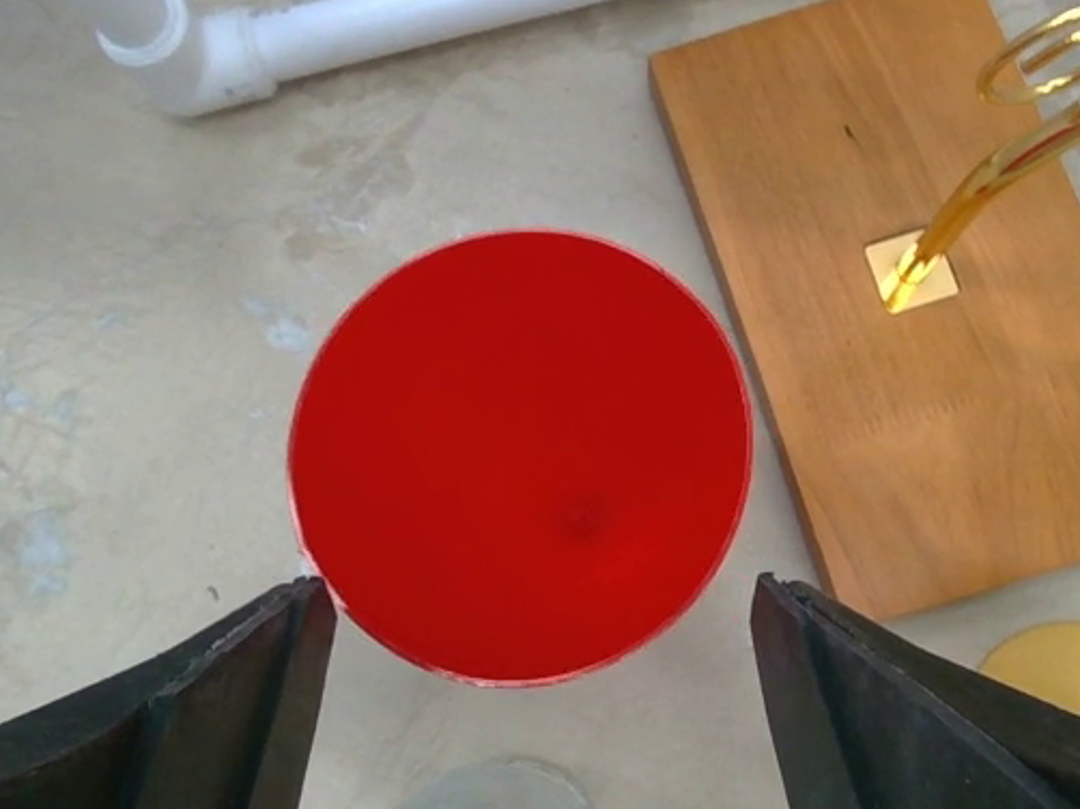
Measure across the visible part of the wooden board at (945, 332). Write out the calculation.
Real size ≈ 20.9 cm
Opposite edges: (831, 1), (1029, 575)
Size in pixels = √((1029 - 831)² + (575 - 1)²) = 607 px
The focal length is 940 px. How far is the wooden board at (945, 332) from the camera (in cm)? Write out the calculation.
Distance = focal length · real size / size in pixels = 940 · 20.9 / 607 = 32.4 cm
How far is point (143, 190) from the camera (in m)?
0.37
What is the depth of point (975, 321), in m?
0.31
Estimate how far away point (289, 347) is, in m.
0.35
